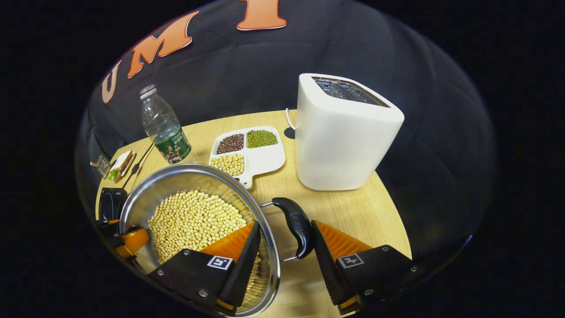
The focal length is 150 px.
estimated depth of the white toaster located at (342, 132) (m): 0.14
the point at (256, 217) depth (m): 0.13
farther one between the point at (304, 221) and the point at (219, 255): point at (304, 221)
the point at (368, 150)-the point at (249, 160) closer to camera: point at (368, 150)
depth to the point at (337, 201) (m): 0.21
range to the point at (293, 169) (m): 0.26
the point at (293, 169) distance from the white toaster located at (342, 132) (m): 0.14
